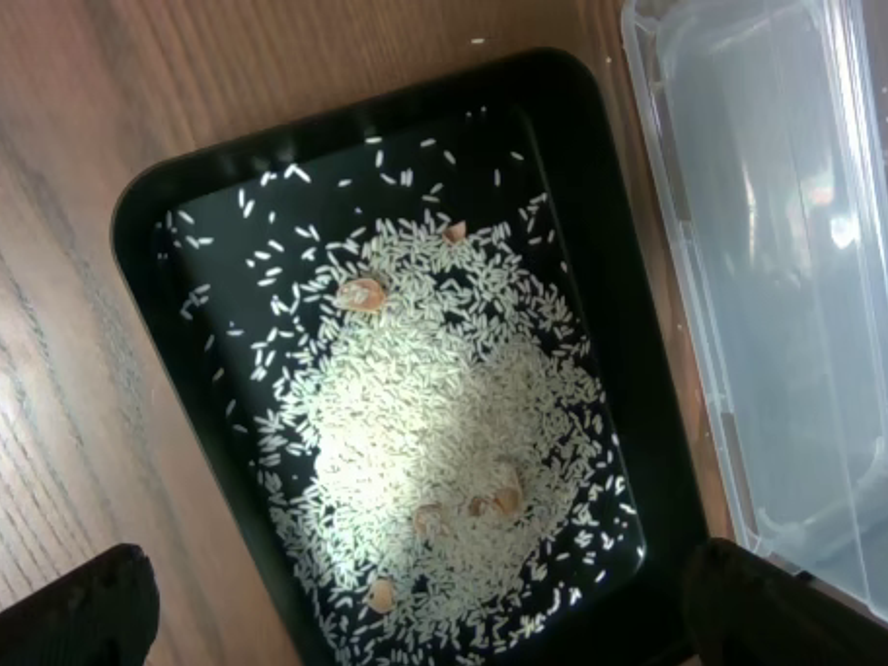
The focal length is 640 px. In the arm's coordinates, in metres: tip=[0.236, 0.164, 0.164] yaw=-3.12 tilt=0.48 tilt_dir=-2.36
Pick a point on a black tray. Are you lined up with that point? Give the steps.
Black tray: at (612, 643)
Going straight down, the gripper lands at: (265, 381)
Error right in the image: about 0.169 m
Error up in the image: about -0.145 m
Image right, in the arm's axes = (cos(yaw), sin(yaw)) = (cos(-3.12), sin(-3.12)) = (-1.000, -0.022)
Image up, in the arm's axes = (-sin(yaw), cos(yaw)) = (0.022, -1.000)
Move = error right * image right + error up * image up = 0.169 * (-1.000, -0.022) + (-0.145) * (0.022, -1.000) = (-0.172, 0.141) m
Target = tip + move = (0.236, 0.164) + (-0.172, 0.141) = (0.064, 0.305) m
Distance to move = sqrt((-0.172)^2 + 0.141^2) = 0.222 m
Lined up (within 0.02 m)? 0.222 >= 0.02, so no
